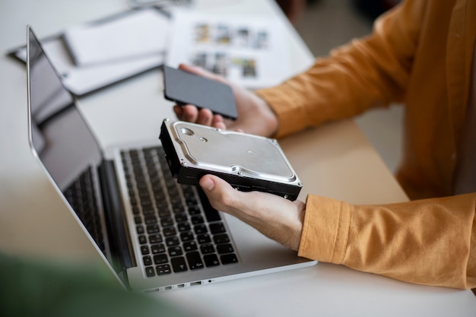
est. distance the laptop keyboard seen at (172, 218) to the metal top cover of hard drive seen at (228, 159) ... 13.4 cm
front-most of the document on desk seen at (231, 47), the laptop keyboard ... the laptop keyboard
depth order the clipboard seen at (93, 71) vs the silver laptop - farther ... the clipboard
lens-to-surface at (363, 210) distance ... 88.9 cm
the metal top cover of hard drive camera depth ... 82.6 cm
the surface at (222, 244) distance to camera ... 88.5 cm
